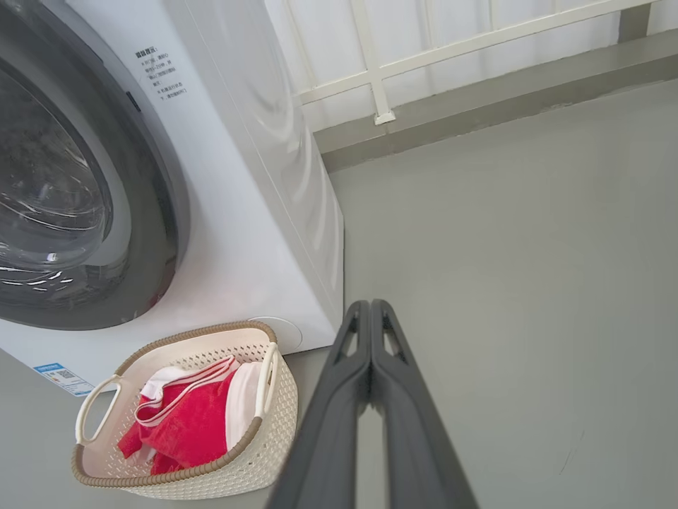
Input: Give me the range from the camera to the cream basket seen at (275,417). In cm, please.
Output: That's 46.0 cm.
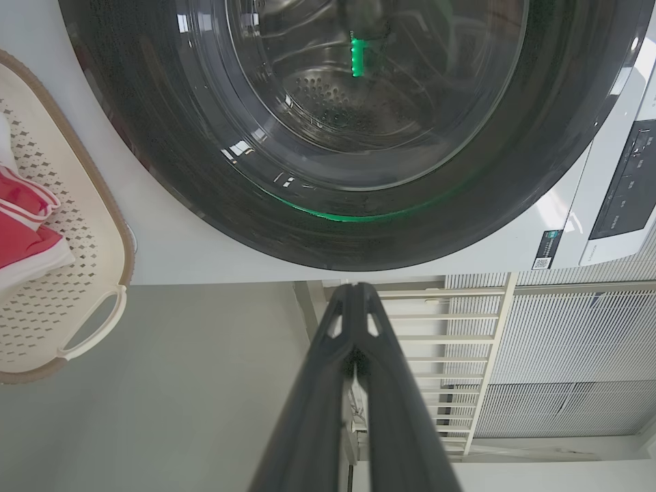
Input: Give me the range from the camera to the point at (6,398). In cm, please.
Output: That's 44.7 cm.
